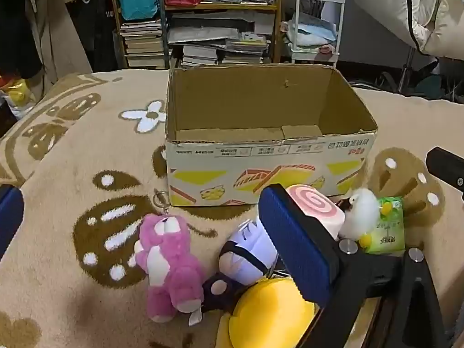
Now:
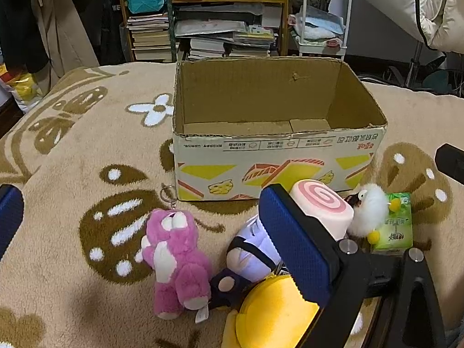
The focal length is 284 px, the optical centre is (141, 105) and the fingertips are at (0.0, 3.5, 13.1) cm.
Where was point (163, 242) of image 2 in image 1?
[156, 246]
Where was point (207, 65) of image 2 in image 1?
[199, 72]
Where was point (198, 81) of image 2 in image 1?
[190, 88]
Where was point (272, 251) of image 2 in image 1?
[266, 254]
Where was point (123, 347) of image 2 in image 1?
out of view
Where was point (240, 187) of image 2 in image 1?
[231, 192]
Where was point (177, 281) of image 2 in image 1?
[170, 284]
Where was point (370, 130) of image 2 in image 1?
[360, 136]
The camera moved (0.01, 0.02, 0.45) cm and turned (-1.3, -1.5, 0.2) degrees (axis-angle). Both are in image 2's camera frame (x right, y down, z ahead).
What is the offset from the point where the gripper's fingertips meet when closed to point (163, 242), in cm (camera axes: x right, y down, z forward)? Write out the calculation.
In image 1: (156, 246)
Lens distortion: too large to triangulate
Depth ≈ 24.2 cm
Right of the camera ≈ 2.0 cm
Down from the camera ≈ 12.8 cm
Offset = (right, down, depth) - fingertips = (2.0, 12.8, 24.2) - (0.0, 3.5, 13.1) = (2.0, 9.3, 11.1) cm
Between the fingers? no
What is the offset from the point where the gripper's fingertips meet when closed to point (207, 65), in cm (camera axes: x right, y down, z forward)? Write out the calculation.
In image 1: (199, 72)
Lens distortion: small
With the camera's turn undone = (199, 72) rotated by (1.3, 1.5, -0.2) degrees = (207, 65)
Shift in x = 207 - 207 = 0 px, too small to triangulate
Depth ≈ 36.2 cm
Right of the camera ≈ 8.7 cm
Down from the camera ≈ -5.3 cm
Offset = (right, down, depth) - fingertips = (8.7, -5.3, 36.2) - (0.0, 3.5, 13.1) = (8.7, -8.8, 23.1) cm
Between the fingers? no
